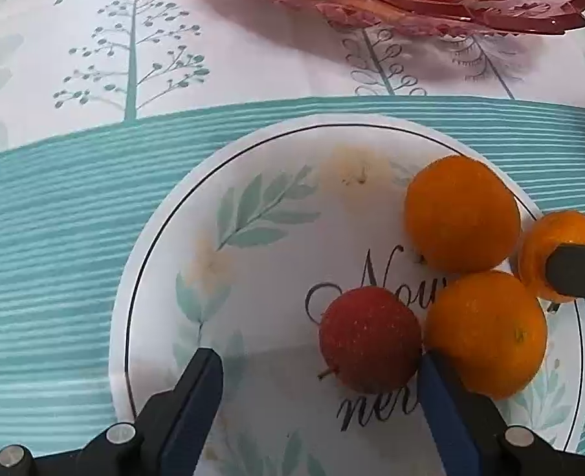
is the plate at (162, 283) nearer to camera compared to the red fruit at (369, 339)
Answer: no
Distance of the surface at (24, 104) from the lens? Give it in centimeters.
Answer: 17.2 centimeters
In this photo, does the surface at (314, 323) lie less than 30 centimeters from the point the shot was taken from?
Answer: yes
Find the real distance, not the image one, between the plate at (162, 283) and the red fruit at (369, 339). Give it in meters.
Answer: 0.078 meters
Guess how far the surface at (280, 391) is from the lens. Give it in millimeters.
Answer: 130 millimeters
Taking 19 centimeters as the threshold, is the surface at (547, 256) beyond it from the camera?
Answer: no
